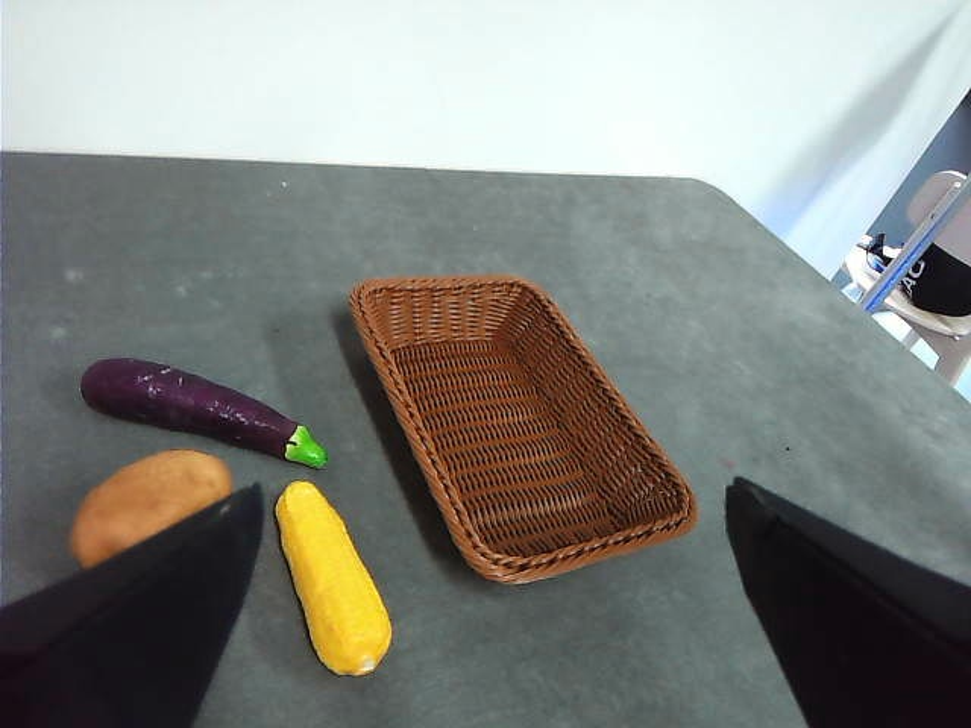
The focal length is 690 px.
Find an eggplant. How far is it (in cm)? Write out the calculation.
Pixel: (191, 404)
Endpoints: (200, 436), (213, 382)
Apparent span = sqrt((213 - 200)**2 + (436 - 382)**2) = 56 px
Physical span ~ 3.9 cm
Distance = focal length * physical span / apparent span = 690 * 3.9 / 56 = 48.1 cm
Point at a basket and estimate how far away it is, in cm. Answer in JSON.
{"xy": [518, 416], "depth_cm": 60.4}
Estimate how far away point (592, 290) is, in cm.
81.2
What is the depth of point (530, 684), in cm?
43.5
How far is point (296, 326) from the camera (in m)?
0.613
